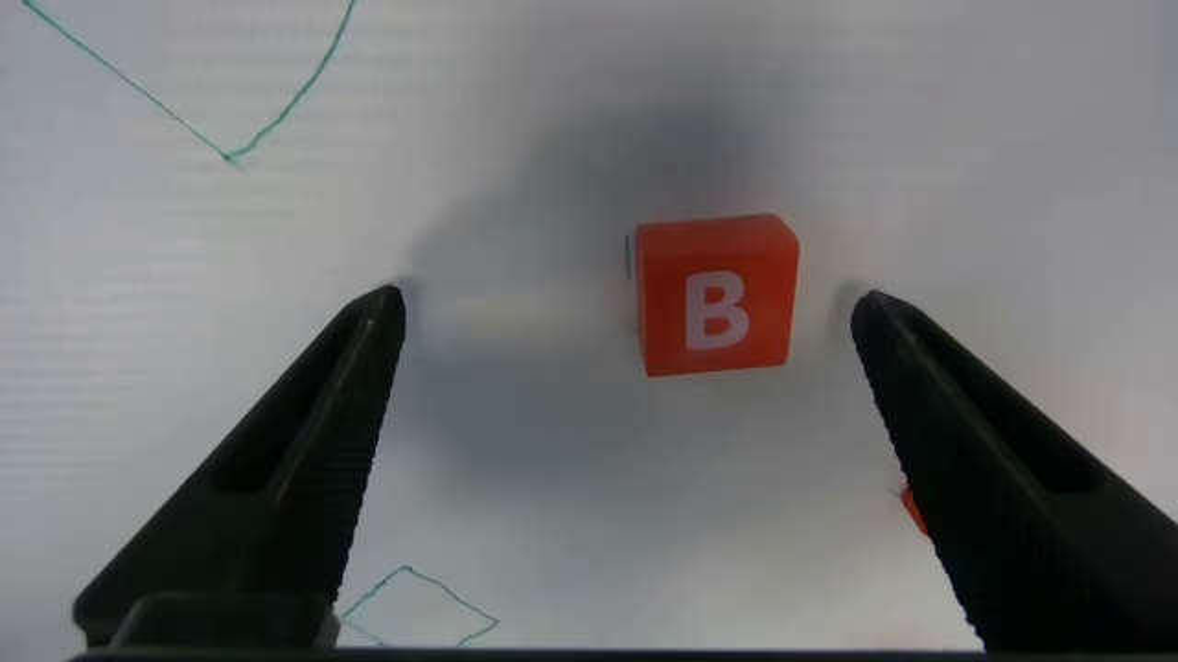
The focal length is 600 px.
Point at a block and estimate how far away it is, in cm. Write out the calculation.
Pixel: (718, 263)
Endpoints: (640, 301), (796, 287)
Size in pixels = √((796 - 640)² + (301 - 287)²) = 157 px
Actual size ≈ 3.0 cm
Depth = focal length × actual size / size in pixels = 600 × 3.0 / 157 = 11.5 cm
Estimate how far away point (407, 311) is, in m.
0.133
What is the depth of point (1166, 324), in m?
0.142
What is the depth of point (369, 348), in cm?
10.5
